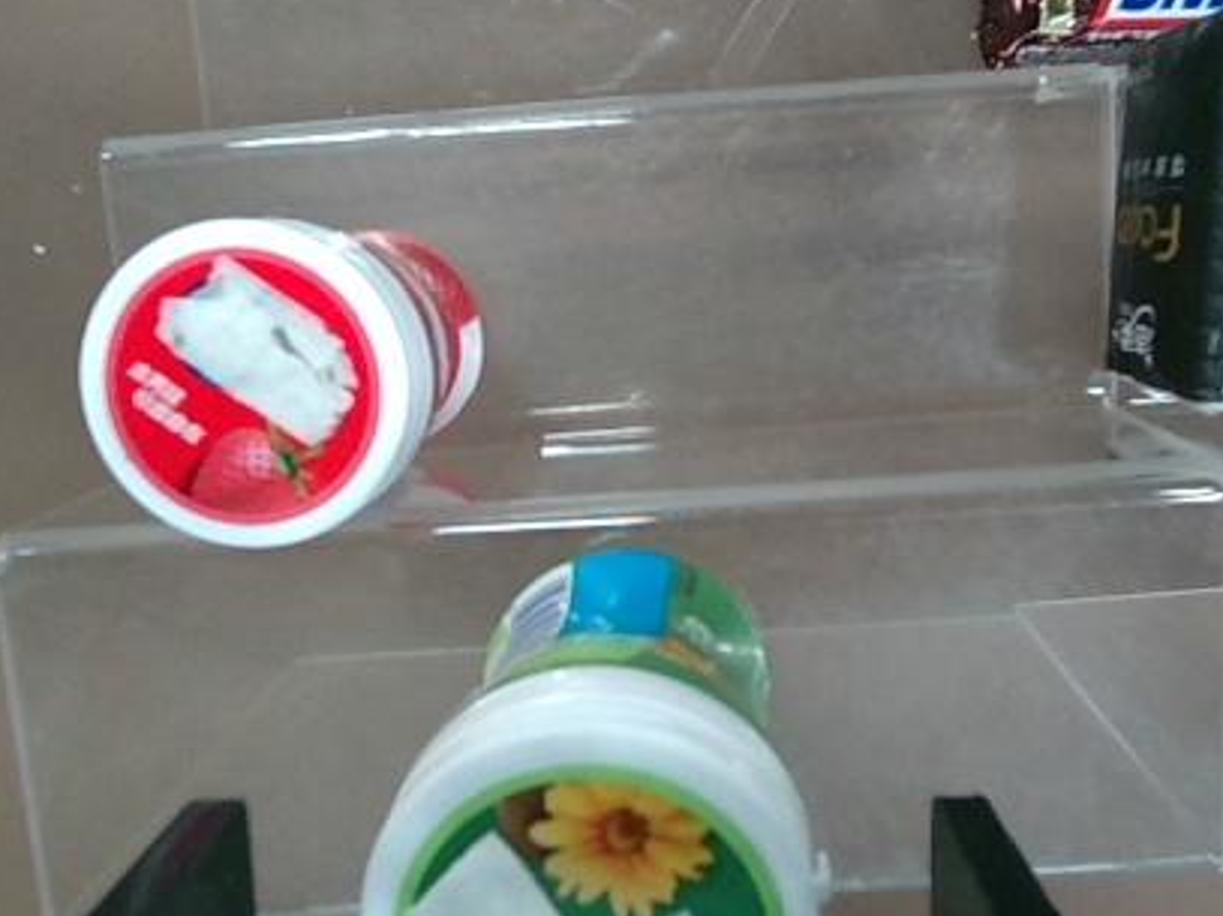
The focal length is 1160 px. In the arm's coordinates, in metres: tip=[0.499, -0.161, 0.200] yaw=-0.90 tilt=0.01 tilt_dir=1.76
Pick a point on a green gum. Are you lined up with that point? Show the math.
Green gum: at (596, 911)
Where the gripper would land: (596, 810)
Error right in the picture ≈ 0.002 m
Error up in the picture ≈ 0.000 m
Picture right, in the arm's axes = (cos(yaw), sin(yaw)) = (cos(-0.90), sin(-0.90)) = (0.622, -0.783)
Picture up, in the arm's axes = (-sin(yaw), cos(yaw)) = (0.783, 0.622)
Move = error right * picture right + error up * picture up = 0.002 * (0.622, -0.783) + 0.000 * (0.783, 0.622) = (0.001, -0.002) m
Target = tip + move = (0.499, -0.161) + (0.001, -0.002) = (0.500, -0.163) m
Length of the move = sqrt(0.001^2 + (-0.002)^2) = 0.002 m
Lined up (within 0.02 m)? 0.002 < 0.02, so yes
